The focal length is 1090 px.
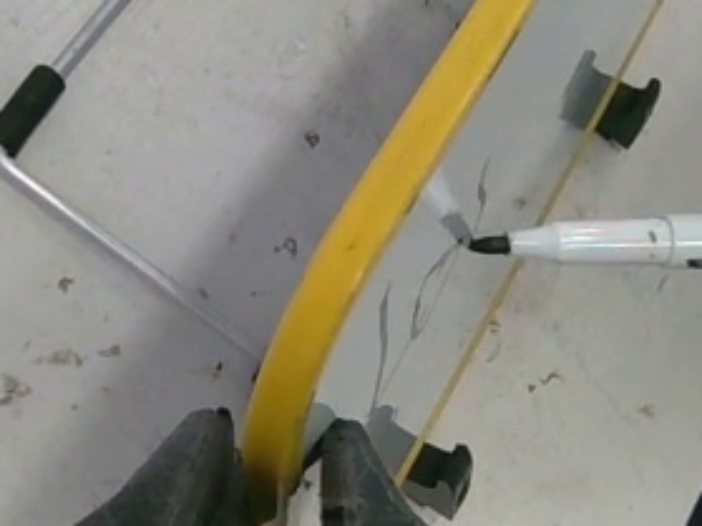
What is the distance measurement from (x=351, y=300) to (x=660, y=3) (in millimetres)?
368

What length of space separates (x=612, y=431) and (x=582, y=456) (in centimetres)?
1.7

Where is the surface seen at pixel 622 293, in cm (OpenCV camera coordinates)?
(9.8, 1.1, 39.8)

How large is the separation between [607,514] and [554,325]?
0.221 feet

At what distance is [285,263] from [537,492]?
0.379ft

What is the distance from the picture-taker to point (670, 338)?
0.405 m

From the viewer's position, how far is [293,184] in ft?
1.107

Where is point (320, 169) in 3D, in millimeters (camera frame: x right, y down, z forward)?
(-10, -29, 343)

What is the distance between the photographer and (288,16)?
350 mm

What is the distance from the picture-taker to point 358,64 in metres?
0.359

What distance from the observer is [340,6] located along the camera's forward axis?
0.361 meters

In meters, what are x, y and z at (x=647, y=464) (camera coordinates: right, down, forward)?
(0.105, 0.072, 0.387)

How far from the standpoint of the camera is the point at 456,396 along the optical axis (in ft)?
1.157

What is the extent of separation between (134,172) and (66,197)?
0.072ft

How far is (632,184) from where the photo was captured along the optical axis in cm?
41.1

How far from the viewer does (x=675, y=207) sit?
1.378 feet

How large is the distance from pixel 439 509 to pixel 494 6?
0.231m

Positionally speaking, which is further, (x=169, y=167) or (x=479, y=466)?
(x=479, y=466)

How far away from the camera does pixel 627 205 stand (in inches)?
16.08
